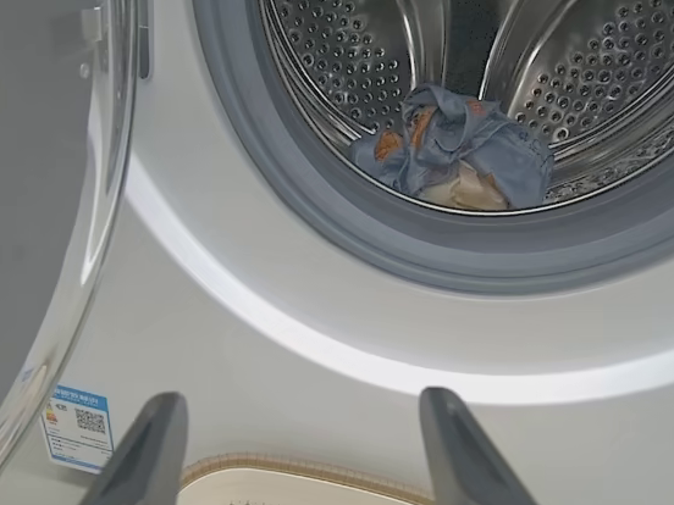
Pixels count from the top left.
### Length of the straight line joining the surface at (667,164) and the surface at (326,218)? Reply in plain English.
Estimated: 20.4 centimetres.

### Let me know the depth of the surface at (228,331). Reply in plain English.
39.5 centimetres or so.

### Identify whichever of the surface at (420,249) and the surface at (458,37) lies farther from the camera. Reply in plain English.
Farther: the surface at (458,37)

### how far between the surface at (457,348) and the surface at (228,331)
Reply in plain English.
15.5 centimetres

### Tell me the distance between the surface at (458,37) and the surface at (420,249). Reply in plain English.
Best guess: 31.0 centimetres.

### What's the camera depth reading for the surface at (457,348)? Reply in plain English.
The surface at (457,348) sits about 40.9 centimetres away.

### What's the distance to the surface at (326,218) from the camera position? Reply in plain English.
36.5 centimetres.

